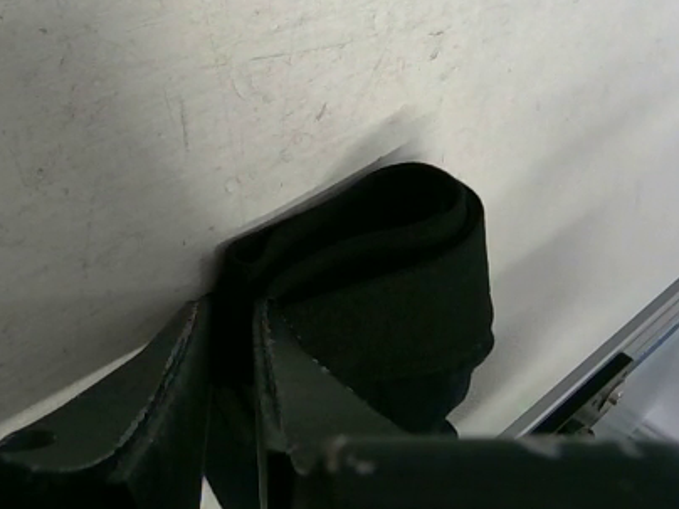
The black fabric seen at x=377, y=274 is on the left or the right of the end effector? right
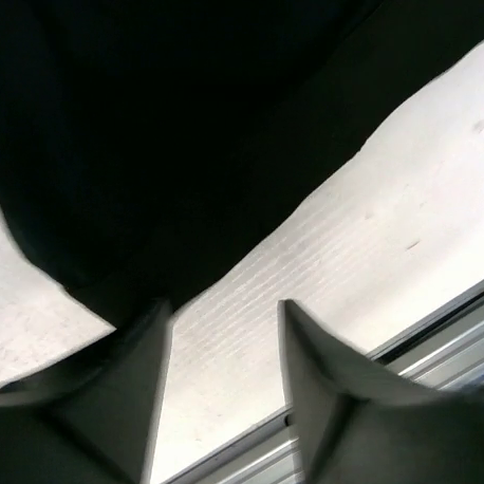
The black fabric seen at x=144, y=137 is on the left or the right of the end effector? left
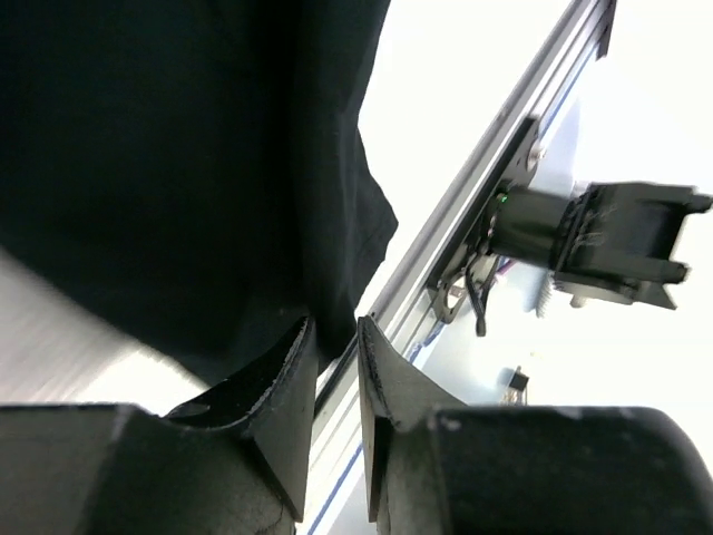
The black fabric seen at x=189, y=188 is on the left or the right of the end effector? left
